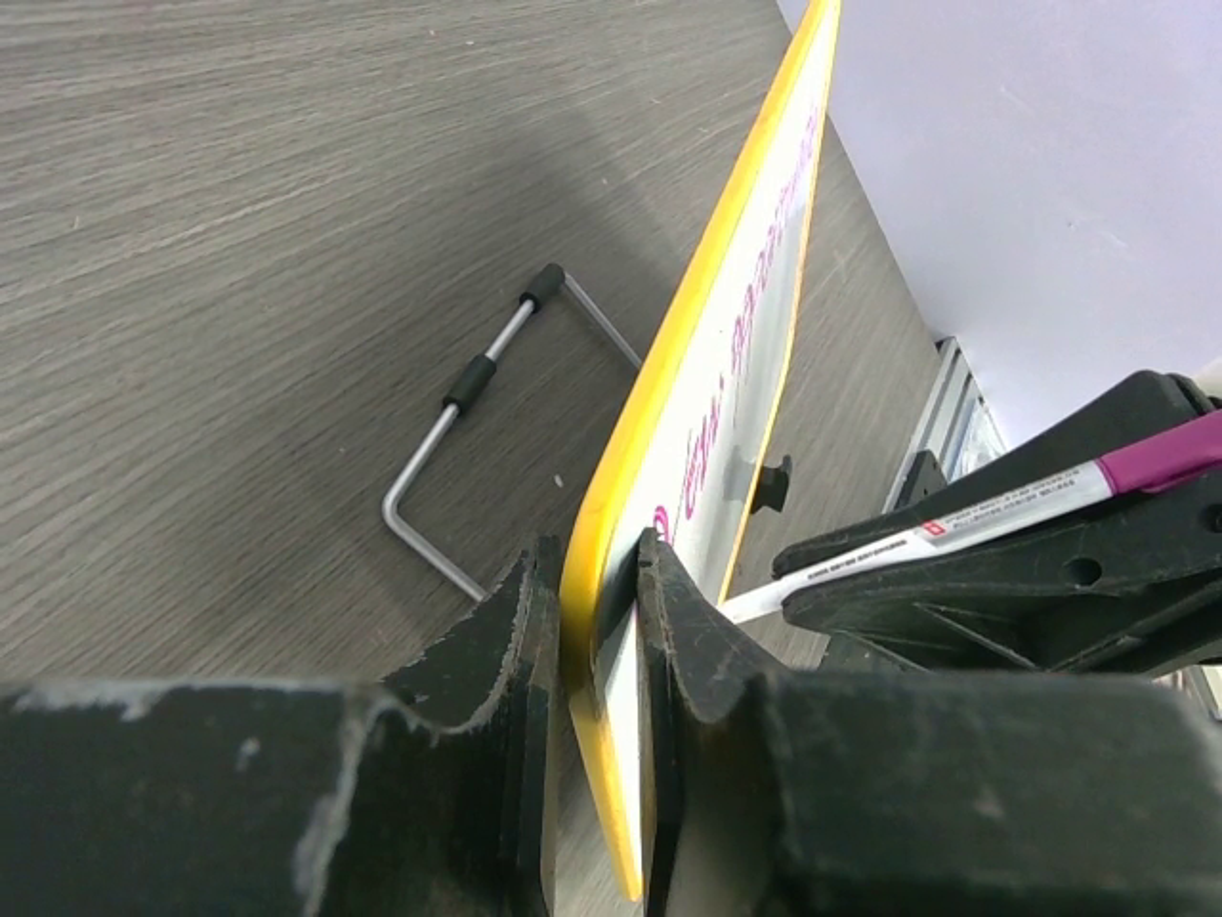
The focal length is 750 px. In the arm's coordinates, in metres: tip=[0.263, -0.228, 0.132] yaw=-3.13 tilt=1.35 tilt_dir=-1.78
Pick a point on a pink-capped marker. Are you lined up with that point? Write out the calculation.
Pink-capped marker: at (1186, 449)
Going straight down, the gripper lands at: (331, 628)
Offset right in the picture ~ 0.126 m
Offset up in the picture ~ 0.034 m
Picture right, in the arm's axes = (cos(yaw), sin(yaw)) = (cos(-3.13), sin(-3.13)) = (-1.000, -0.012)
Picture up, in the arm's axes = (-sin(yaw), cos(yaw)) = (0.012, -1.000)
Move = offset right * picture right + offset up * picture up = 0.126 * (-1.000, -0.012) + 0.034 * (0.012, -1.000) = (-0.126, -0.036) m
Target = tip + move = (0.263, -0.228) + (-0.126, -0.036) = (0.137, -0.264) m
Distance to move = sqrt((-0.126)**2 + (-0.036)**2) = 0.131 m
Lined up (within 0.02 m)? 0.131 >= 0.02, so no
